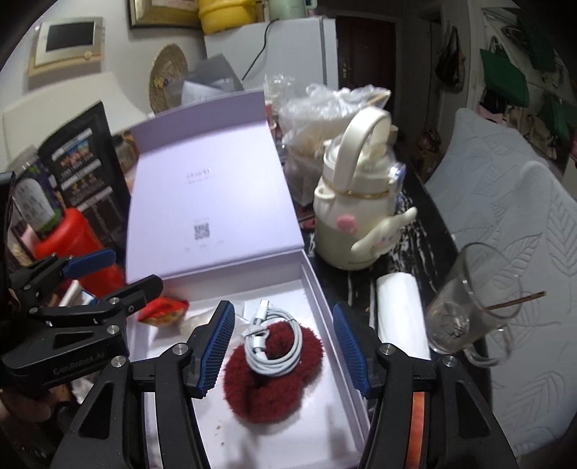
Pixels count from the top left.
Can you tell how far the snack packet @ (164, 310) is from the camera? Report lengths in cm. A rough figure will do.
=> 22 centimetres
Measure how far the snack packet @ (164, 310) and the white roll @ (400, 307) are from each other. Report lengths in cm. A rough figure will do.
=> 26 centimetres
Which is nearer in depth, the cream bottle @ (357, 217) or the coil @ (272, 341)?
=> the coil
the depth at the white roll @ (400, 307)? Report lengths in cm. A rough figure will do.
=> 21 centimetres
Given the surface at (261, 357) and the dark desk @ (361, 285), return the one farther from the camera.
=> the dark desk @ (361, 285)
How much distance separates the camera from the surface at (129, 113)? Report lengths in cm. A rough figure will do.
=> 37 centimetres
